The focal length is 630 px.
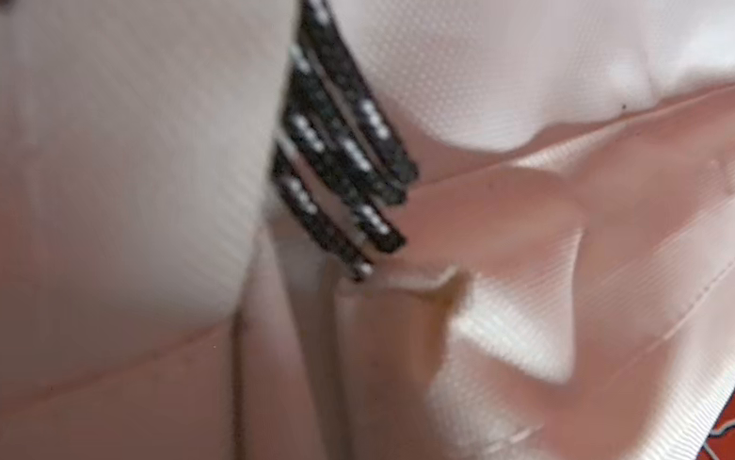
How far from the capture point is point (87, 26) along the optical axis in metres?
0.059

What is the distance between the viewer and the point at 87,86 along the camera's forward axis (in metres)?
0.060

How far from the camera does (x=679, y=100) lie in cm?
13.8

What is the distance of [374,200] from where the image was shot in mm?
87

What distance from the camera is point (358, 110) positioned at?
8.1 cm
